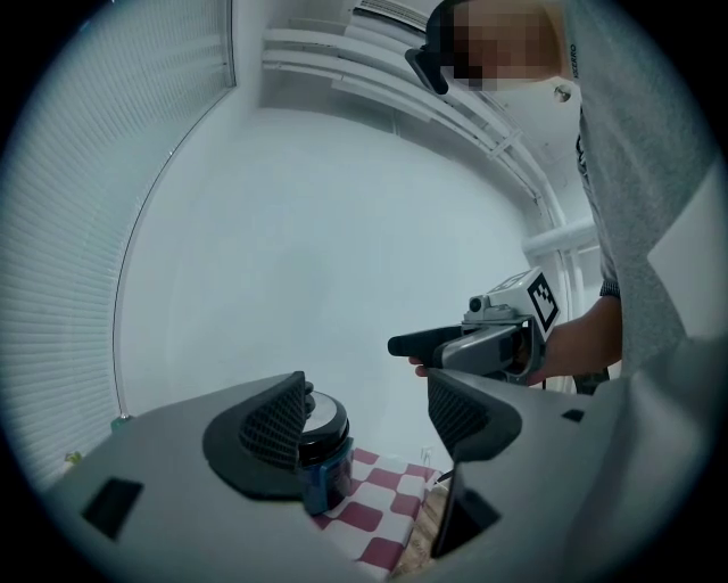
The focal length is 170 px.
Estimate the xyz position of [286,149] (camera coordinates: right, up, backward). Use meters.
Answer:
(-0.465, 0.816, -0.794)

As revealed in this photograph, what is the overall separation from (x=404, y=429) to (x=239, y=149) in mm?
1821

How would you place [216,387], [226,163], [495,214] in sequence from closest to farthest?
[216,387]
[226,163]
[495,214]

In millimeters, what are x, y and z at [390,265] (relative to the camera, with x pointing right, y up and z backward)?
(134, 117, -883)

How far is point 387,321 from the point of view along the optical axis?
0.824m

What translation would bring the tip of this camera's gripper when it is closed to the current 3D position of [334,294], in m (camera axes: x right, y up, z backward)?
(-0.144, 0.025, -0.655)

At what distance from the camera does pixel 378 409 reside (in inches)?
28.71

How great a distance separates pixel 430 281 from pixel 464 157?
157.7 cm

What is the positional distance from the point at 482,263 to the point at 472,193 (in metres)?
0.704

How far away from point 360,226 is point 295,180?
43.1 centimetres

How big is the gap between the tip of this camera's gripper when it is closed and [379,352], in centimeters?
72.3

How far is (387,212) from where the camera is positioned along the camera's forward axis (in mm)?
937

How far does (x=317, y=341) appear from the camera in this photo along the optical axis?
70.6 centimetres

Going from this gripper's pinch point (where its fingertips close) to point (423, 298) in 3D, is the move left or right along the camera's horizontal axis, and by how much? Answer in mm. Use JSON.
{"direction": "right", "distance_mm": 316}

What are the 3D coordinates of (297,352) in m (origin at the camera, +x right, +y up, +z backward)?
(-0.285, -0.271, -0.670)

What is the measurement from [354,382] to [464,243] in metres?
1.156

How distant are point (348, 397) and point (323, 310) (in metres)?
0.418

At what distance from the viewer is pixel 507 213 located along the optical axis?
4.982 feet

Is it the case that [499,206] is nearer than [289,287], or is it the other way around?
[289,287]

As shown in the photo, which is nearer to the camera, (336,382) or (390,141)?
(336,382)

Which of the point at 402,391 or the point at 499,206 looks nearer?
the point at 402,391

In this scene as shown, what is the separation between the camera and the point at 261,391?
0.182 ft

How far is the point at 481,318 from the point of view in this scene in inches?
6.99

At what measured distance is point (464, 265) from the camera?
42.69 inches

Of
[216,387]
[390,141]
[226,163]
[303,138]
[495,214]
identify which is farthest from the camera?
[495,214]

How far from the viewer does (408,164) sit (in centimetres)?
108.2

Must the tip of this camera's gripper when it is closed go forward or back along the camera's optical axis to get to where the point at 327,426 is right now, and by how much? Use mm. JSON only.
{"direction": "forward", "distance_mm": 159}
